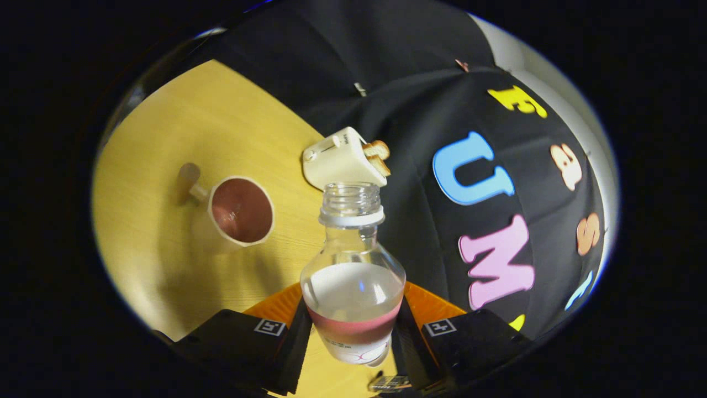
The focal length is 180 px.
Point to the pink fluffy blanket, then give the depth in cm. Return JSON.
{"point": null, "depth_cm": null}

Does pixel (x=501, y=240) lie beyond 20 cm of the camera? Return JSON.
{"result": true}

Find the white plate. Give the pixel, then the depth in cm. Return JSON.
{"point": null, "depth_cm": null}

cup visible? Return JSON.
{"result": true}

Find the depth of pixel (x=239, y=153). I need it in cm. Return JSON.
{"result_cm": 28.8}

